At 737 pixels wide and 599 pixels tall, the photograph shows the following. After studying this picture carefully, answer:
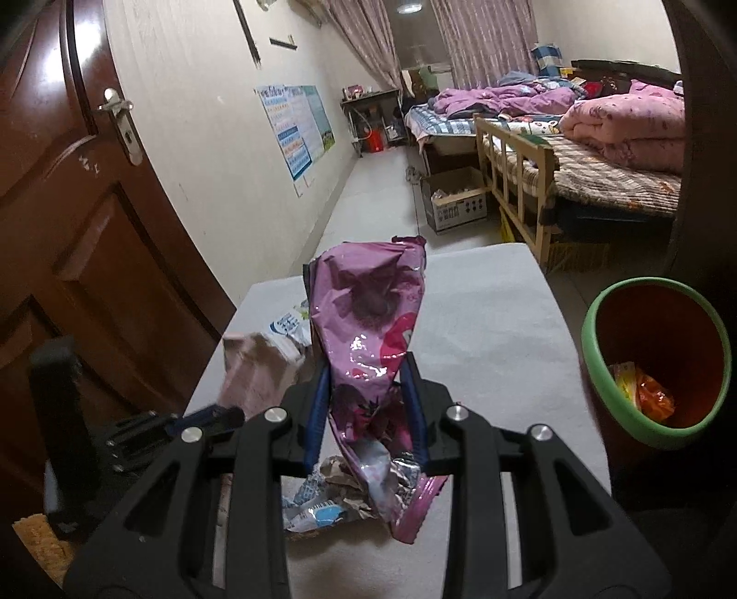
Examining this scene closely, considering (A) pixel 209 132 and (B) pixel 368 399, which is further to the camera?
(A) pixel 209 132

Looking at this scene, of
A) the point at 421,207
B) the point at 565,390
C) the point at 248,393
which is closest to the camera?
the point at 248,393

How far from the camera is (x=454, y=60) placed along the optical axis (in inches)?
95.06

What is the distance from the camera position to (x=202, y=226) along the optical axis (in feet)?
2.554

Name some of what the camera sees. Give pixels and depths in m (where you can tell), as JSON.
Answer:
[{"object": "brown door", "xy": [69, 231]}, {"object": "green-rimmed brown trash bin", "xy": [659, 360]}, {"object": "crinkled purple foil snack bag", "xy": [369, 318], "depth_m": 0.115}]

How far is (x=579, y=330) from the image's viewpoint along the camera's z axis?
70.5 centimetres

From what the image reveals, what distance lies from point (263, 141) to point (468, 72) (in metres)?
2.847

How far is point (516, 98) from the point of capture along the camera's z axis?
1203 millimetres

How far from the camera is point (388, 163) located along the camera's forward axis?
8.336ft

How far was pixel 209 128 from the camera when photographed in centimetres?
79.4

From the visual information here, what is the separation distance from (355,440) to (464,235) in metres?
1.303

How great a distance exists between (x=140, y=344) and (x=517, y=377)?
61.0 centimetres

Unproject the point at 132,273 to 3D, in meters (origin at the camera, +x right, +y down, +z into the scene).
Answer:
(-0.457, -0.031, 0.415)

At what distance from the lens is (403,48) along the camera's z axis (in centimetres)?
244.6

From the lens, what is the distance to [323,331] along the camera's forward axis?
112mm

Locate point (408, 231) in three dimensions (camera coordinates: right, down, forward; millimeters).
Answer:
(223, -305, 1453)

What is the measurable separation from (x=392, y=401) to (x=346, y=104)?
134.75 inches

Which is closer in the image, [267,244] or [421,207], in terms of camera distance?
[267,244]
